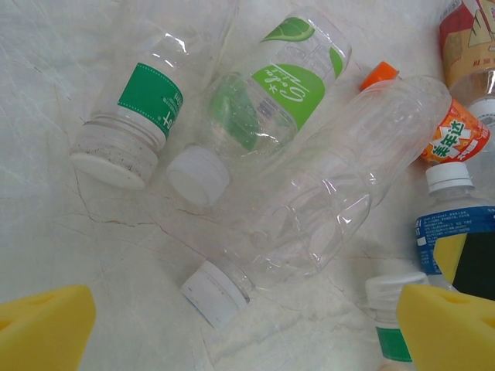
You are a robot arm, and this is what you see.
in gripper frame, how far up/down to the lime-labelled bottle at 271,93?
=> Move 4.4cm up.
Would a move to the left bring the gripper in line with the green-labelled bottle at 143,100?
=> yes
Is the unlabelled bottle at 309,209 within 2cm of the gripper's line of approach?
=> no
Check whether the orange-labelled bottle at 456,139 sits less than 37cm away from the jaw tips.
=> yes
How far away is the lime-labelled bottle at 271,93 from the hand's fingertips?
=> Roughly 12.0cm.
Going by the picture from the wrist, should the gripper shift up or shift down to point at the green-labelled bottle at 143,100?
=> Up, toward the green-labelled bottle at 143,100.
